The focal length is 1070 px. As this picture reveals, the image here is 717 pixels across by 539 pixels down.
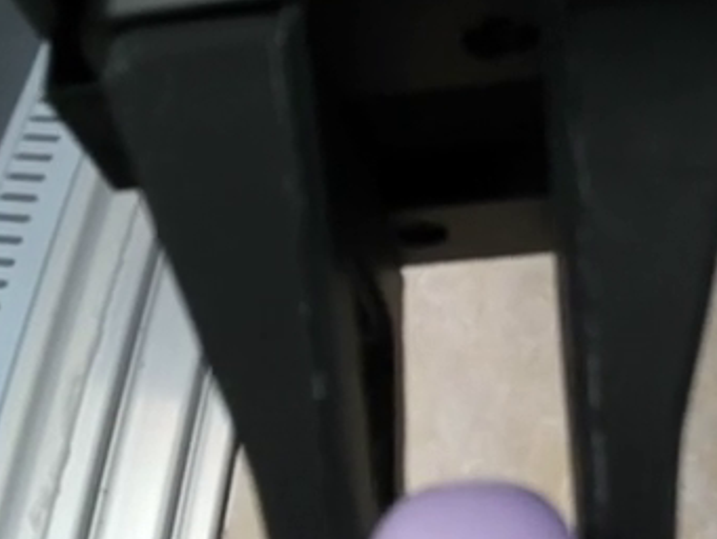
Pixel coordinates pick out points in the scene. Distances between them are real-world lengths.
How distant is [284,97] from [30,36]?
0.44 meters

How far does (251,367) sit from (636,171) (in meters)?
0.04

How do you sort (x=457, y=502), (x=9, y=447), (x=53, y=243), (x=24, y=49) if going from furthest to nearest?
(x=24, y=49) → (x=53, y=243) → (x=9, y=447) → (x=457, y=502)

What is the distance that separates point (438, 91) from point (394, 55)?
0.02 m

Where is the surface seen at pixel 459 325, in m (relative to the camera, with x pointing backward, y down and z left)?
(-0.406, 0.021, -0.038)

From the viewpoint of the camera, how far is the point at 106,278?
0.42m

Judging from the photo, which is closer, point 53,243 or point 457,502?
point 457,502

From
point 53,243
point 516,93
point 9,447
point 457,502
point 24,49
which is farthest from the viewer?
point 24,49

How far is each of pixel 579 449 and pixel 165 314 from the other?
0.33 m

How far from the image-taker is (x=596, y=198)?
0.10 m

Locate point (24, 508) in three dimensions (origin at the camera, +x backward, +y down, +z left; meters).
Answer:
(-0.370, 0.084, 0.118)

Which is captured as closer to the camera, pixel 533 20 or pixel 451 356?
pixel 533 20

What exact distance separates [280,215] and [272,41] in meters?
0.02

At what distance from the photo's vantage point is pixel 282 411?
101mm

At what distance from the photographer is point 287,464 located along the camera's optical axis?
0.330 ft

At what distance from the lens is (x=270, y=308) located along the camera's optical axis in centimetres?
10.2

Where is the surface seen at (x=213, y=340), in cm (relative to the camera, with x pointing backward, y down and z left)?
(-10.2, 0.7, 1.4)

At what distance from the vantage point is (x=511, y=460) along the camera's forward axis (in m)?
0.38

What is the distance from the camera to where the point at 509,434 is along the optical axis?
380mm

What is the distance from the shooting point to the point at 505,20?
110 millimetres

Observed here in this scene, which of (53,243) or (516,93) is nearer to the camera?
(516,93)

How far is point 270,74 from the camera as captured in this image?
103 millimetres
